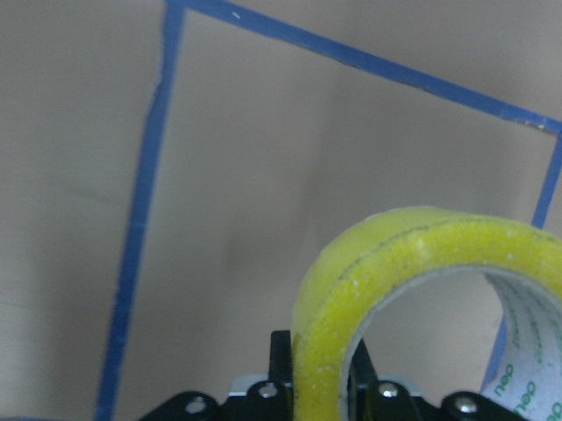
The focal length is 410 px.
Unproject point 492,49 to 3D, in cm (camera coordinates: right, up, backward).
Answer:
(12.7, 9.9, -24.7)

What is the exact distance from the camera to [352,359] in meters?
0.133

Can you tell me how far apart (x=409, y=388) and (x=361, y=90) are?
0.553 feet

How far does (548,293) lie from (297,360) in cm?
8.4

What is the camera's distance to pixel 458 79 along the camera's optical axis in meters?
0.246

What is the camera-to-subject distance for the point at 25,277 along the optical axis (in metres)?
0.213

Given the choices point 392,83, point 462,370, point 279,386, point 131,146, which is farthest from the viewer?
point 462,370

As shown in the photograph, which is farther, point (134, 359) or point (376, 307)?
point (134, 359)

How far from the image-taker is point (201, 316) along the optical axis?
0.771 ft

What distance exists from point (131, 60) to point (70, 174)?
2.61 inches

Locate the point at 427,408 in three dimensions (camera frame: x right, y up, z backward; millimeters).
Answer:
(39, -54, -111)

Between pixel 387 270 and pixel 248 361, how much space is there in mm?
154

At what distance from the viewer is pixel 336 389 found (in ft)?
0.405

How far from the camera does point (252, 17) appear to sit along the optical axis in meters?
0.217

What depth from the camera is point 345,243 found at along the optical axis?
0.154 m

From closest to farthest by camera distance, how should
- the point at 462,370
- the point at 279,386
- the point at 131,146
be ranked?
the point at 279,386 → the point at 131,146 → the point at 462,370

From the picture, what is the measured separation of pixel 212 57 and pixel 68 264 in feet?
0.439

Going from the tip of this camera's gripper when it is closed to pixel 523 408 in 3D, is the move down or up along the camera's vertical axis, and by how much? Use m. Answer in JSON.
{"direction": "down", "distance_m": 0.018}

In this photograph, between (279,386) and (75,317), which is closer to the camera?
(279,386)

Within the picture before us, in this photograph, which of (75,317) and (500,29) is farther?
(500,29)

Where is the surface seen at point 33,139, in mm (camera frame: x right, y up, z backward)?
(-125, 36, -204)

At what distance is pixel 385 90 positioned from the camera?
0.778 feet

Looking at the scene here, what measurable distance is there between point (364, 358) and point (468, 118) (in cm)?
17.9

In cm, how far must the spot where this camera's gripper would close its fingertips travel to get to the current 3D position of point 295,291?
8.5

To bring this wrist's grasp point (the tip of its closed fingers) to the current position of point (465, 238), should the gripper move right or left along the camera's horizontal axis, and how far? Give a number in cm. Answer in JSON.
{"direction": "right", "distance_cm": 4.2}

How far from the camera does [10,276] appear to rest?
0.211 meters

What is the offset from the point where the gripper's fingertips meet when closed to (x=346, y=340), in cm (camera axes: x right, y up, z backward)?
(0.6, 1.9, 3.8)
